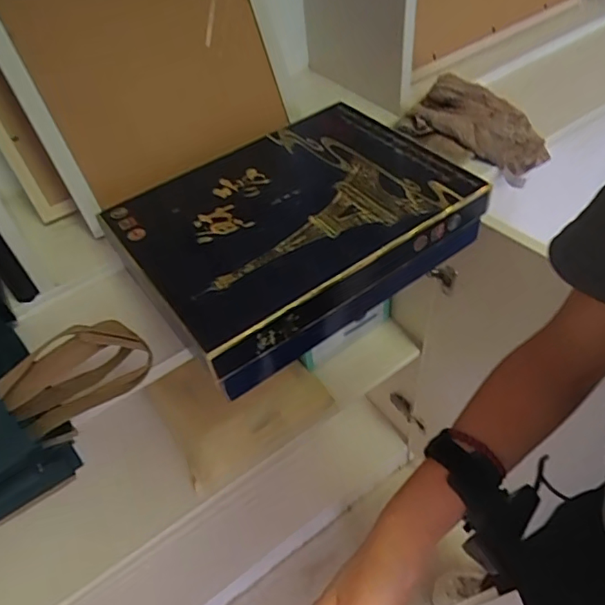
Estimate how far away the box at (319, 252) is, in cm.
62.4
